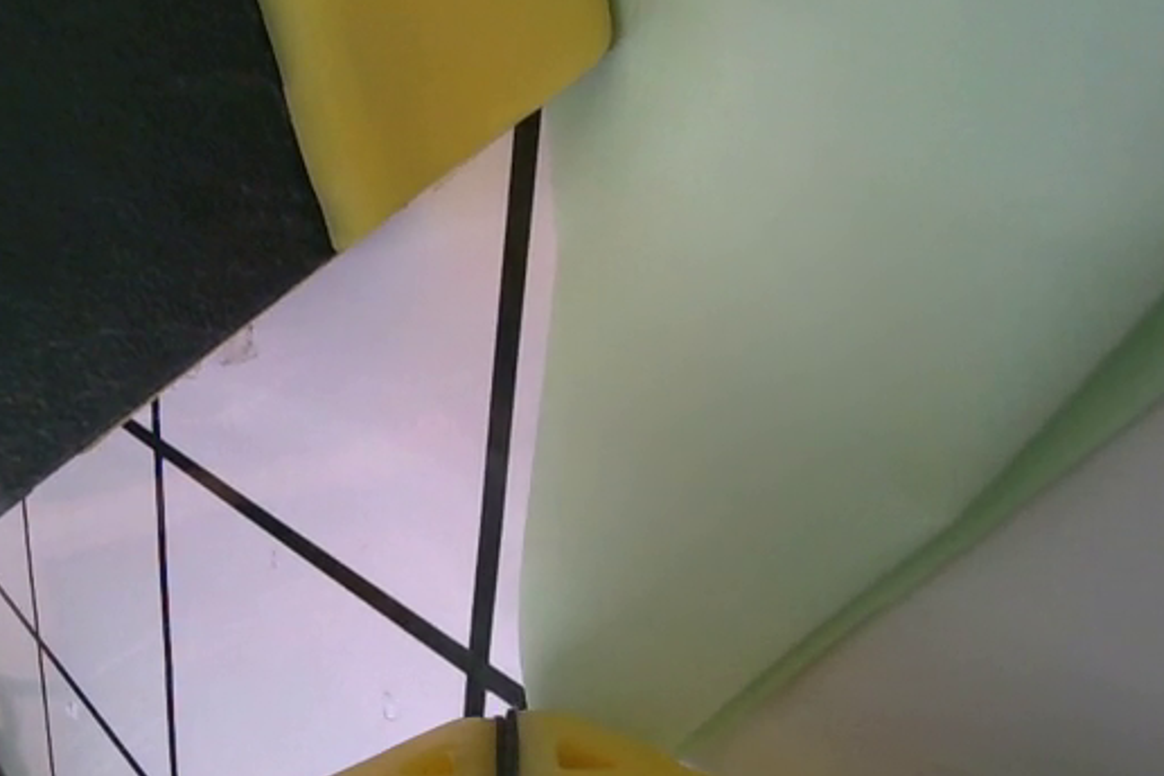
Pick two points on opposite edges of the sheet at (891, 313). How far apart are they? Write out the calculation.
Actual size ~ 5.4 cm
Edges: (553, 313), (1144, 313)
Size in pixels = 1144 - 553 = 591 px
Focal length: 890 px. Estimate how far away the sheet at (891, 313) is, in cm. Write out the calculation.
Depth = focal length * actual size / size in pixels = 890 * 5.4 / 591 = 8.1 cm
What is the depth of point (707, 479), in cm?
8.9
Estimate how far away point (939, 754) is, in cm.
7.6
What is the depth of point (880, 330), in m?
0.074
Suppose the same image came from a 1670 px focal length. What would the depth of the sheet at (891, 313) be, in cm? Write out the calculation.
Depth = focal length * actual size / size in pixels = 1670 * 5.4 / 591 = 15.3 cm
